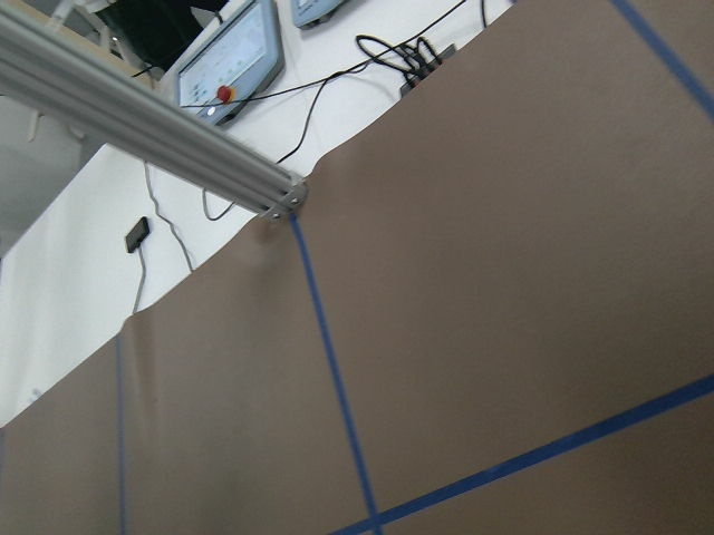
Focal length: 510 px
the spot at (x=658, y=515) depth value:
33.0 cm.
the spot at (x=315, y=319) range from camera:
51.6 cm.
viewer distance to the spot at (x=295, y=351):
51.8 cm.
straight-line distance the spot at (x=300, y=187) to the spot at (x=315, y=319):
15.5 cm.
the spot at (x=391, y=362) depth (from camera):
46.0 cm.
